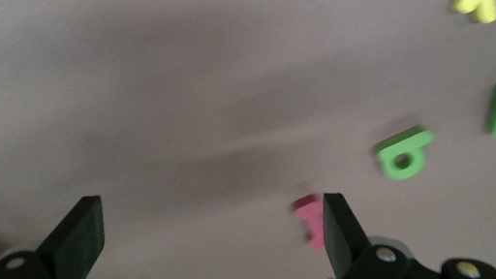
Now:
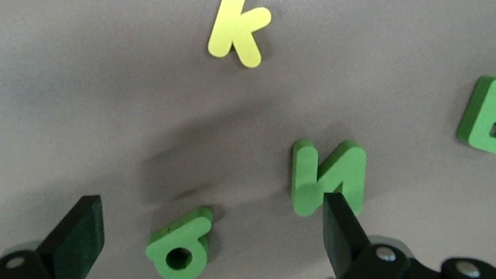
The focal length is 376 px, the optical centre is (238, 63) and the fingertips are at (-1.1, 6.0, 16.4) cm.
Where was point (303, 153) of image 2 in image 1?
out of view
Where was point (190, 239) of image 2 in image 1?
[415, 147]
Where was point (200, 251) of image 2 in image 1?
[420, 155]
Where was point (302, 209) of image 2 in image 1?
out of view
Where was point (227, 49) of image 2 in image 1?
[472, 8]
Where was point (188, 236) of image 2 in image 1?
[414, 144]
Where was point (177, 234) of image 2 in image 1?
[405, 143]
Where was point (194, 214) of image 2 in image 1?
[418, 129]
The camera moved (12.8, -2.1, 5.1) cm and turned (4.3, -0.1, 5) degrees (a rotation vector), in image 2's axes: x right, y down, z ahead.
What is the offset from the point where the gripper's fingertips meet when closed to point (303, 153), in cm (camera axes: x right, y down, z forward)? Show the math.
In image 1: out of view, so can't triangulate
Depth ~ 15.5 cm
Right of the camera = (x - centre x) * depth / focal length = (303 - 238) * 15.5 / 376 = 2.7 cm
Down from the camera = (y - centre y) * depth / focal length = (153 - 63) * 15.5 / 376 = 3.7 cm
Offset = (right, down, depth) - fingertips = (2.7, 3.7, 15.5) - (-1.1, 6.0, 16.4) = (3.8, -2.3, -0.9) cm
Between the fingers? no
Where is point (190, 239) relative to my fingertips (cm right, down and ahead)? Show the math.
In image 1: (415, 147)
Lens distortion: small
With the camera's turn undone = (415, 147) rotated by (-4.3, 0.1, -5) degrees = (427, 161)
Shift in x = 427 - 190 = 237 px
Pixels from centre = 427 - 238 = 189 px
Depth = (focal length * move right - pixels from centre * move ahead) / shift = (376 * 12.8 - 189 * 5.1) / 237 = (4812.8 - 963.9) / 237 = 3848.9 / 237 = 16.2 cm
Right of the camera = (x - centre x) * depth / focal length = (190 - 238) * 16.2 / 376 = -2.1 cm
Down from the camera = (y - centre y) * depth / focal length = (239 - 63) * 16.2 / 376 = 7.6 cm
Offset = (right, down, depth) - fingertips = (-2.1, 7.6, 16.2) - (-1.1, 6.0, 16.4) = (-1.0, 1.6, -0.2) cm
Between the fingers? maybe
